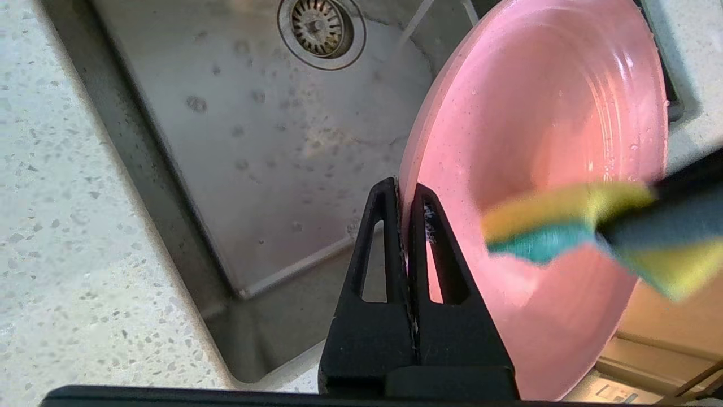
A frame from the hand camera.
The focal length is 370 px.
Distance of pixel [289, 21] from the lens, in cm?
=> 43 cm.
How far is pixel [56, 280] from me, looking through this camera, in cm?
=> 18 cm.
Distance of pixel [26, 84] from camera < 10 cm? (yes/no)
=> No.
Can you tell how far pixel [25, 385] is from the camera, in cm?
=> 17 cm.
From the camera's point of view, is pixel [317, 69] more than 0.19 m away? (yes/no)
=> Yes.
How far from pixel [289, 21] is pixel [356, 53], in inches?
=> 3 in.
